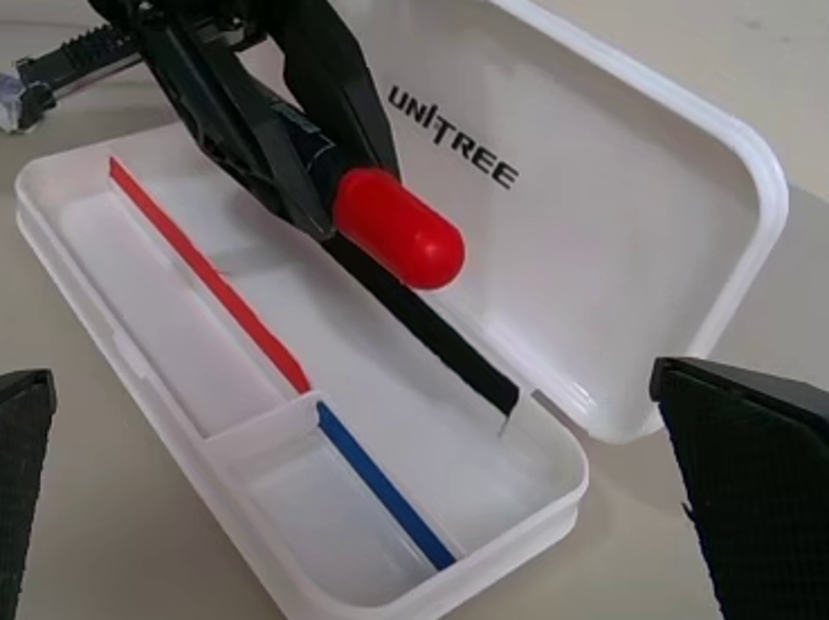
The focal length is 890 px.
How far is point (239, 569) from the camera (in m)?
0.215
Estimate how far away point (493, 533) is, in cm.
21.9
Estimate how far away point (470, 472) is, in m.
0.232
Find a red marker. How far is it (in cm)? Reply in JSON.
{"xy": [383, 219], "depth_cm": 19.6}
